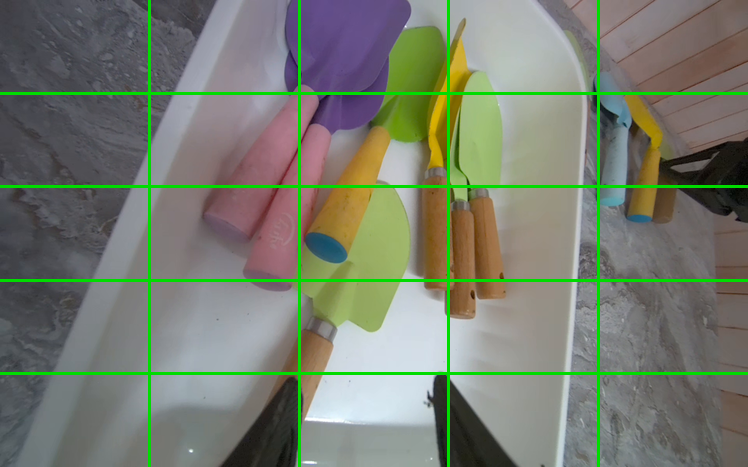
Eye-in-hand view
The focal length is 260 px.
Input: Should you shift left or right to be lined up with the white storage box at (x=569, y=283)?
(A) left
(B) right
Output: B
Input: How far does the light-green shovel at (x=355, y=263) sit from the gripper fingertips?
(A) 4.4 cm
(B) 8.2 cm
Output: B
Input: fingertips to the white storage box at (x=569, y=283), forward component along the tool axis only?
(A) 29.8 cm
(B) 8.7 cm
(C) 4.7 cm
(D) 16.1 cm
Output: B
